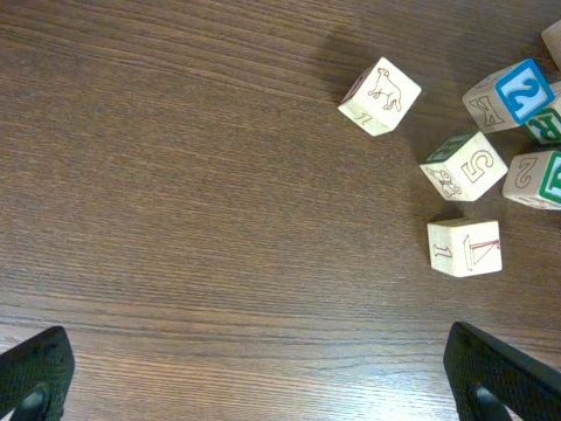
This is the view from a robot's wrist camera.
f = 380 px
Compute the norm of the vector from the spot at pixel 544,136 to the spot at pixel 466,229. Measure in millimetres. Format: JSON -> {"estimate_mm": 92}
Which is the far one, the spot at pixel 544,136 or the spot at pixel 0,372? Format: JSON -> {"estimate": "spot at pixel 544,136"}
depth check: the spot at pixel 489,377 vs the spot at pixel 158,381, which is farther
Format: JSON -> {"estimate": "spot at pixel 158,381"}
Check which of the spot at pixel 454,309 and the spot at pixel 466,229 is farther from the camera. Format: JSON -> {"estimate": "spot at pixel 454,309"}
From the camera, how far is the spot at pixel 278,229? Measure in millimetres. Format: JSON -> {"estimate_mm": 242}
Estimate, in the real 3D scene, the distance from the spot at pixel 454,309 to the spot at pixel 158,381. Measure in millimetres. Format: JSON -> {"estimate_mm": 202}
Let me check the distance from the spot at pixel 278,229 to the spot at pixel 0,372. Measure in millimetres. Format: JSON -> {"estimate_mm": 183}
